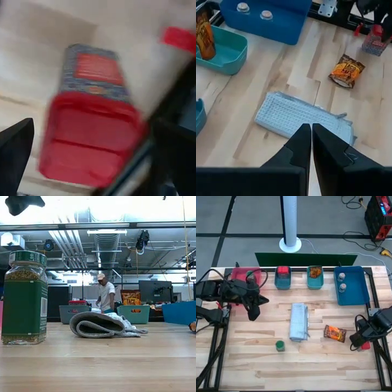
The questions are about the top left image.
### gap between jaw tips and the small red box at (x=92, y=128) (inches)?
Approximately 0.9 inches

